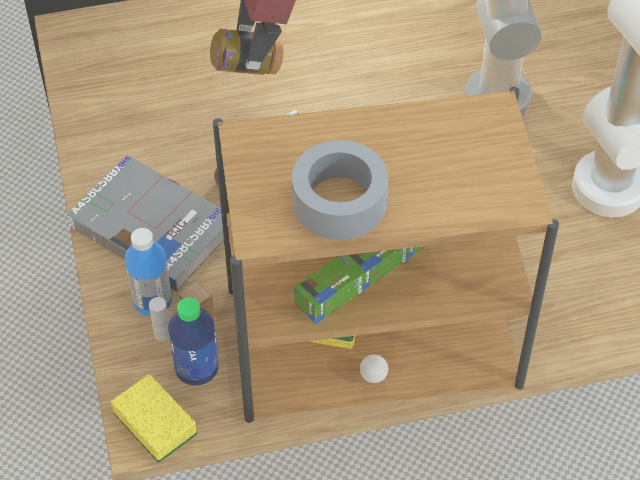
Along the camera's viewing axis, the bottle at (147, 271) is 6.7 ft out.
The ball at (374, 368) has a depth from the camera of 6.6 ft.
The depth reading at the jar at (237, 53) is 7.0 ft.
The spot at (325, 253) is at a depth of 5.7 ft.
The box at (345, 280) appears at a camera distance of 6.1 ft.
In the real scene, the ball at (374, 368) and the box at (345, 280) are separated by 0.6 ft, point to point.
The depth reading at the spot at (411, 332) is 6.8 ft.
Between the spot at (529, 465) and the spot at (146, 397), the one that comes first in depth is the spot at (146, 397).
